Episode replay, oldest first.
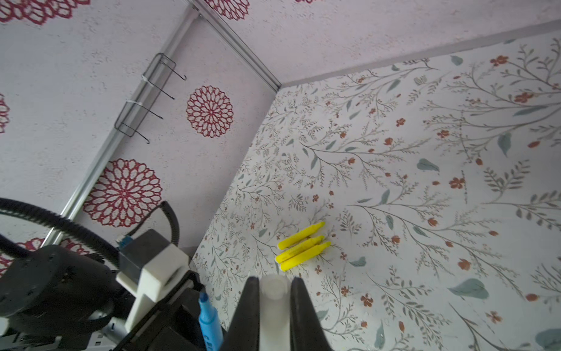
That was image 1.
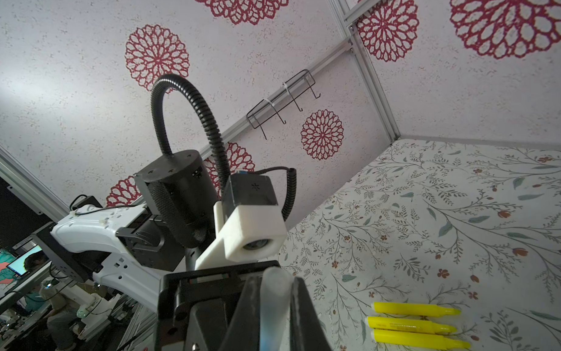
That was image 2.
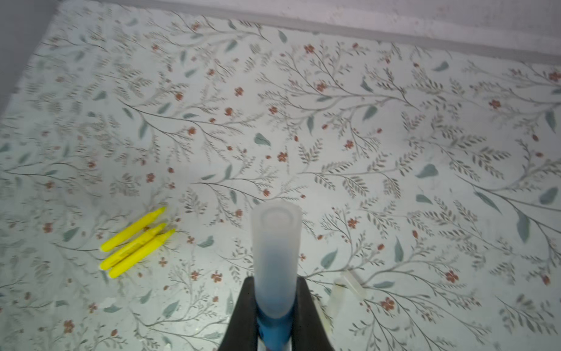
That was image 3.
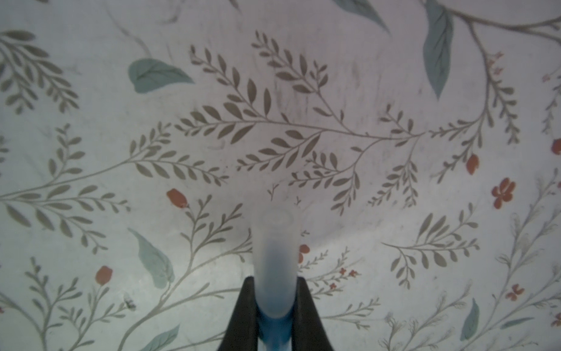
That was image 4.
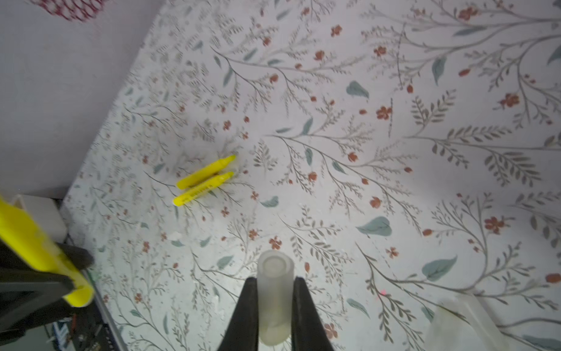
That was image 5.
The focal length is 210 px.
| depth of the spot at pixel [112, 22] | 523 millimetres |
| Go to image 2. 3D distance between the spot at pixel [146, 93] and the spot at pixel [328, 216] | 653 millimetres |
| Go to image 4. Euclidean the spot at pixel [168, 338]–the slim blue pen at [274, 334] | 78 millimetres |
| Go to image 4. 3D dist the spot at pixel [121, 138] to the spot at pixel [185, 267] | 63 millimetres |
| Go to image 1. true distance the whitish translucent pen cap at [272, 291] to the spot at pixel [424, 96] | 437 millimetres |
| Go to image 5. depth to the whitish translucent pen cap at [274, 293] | 89 millimetres |
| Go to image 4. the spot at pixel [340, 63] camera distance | 91 millimetres |
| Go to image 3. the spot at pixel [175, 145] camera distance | 367 millimetres |
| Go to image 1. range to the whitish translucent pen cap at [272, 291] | 83 millimetres |
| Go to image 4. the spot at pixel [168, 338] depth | 111 millimetres |
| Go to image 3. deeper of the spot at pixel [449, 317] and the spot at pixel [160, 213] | the spot at pixel [160, 213] |
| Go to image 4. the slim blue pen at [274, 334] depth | 72 millimetres |
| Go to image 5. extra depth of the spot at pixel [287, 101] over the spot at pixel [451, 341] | 124 millimetres |
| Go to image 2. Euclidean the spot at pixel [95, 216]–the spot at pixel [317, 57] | 711 millimetres |
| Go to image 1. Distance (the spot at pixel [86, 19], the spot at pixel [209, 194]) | 577 millimetres |
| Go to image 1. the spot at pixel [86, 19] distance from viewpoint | 515 millimetres |
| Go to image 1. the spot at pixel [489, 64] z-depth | 327 millimetres |
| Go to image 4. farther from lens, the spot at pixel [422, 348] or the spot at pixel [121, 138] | the spot at pixel [422, 348] |
